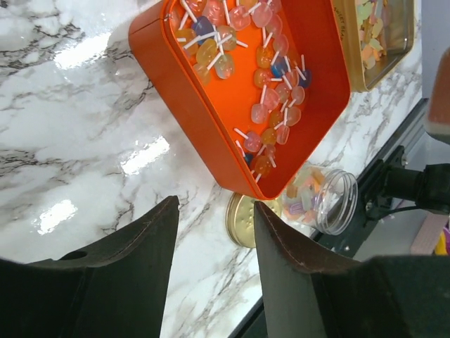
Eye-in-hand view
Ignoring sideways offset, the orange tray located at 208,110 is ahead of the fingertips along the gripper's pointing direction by 0.082 m.
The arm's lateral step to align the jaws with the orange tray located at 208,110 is 0.007 m left.
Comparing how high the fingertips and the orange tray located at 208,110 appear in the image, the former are lower.
